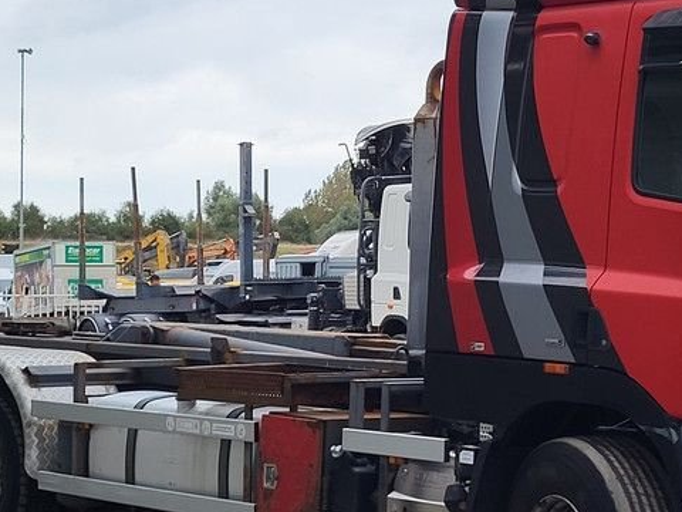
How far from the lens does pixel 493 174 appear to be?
23.4 feet

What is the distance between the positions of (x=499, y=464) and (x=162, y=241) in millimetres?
43389

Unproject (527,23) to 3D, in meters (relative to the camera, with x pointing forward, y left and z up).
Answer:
(7.08, -0.78, 0.97)

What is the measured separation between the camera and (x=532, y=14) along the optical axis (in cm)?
708

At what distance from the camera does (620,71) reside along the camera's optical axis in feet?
21.8

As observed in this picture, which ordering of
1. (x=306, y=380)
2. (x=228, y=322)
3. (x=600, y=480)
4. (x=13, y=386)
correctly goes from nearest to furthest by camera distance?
(x=600, y=480) < (x=306, y=380) < (x=13, y=386) < (x=228, y=322)

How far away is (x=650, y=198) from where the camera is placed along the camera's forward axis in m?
6.45

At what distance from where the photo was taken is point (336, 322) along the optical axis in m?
21.4

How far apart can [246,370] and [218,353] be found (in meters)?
0.92

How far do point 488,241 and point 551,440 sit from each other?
0.88m

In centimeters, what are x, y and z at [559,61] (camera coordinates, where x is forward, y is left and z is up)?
(690, -89, 79)

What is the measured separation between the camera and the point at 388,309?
2105 cm

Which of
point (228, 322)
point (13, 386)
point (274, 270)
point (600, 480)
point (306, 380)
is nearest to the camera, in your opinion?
point (600, 480)

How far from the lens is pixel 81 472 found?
9345 millimetres

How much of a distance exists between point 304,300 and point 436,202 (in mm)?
16701

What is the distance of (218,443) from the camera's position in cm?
835

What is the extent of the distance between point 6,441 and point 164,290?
22.6 feet

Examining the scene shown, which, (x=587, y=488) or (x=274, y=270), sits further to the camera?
(x=274, y=270)

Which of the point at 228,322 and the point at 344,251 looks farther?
the point at 344,251

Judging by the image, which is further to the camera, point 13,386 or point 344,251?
point 344,251

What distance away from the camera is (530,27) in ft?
23.2

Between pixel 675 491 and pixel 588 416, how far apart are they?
0.67 m

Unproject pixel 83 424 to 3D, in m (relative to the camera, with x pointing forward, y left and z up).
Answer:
(9.34, 1.38, -0.90)
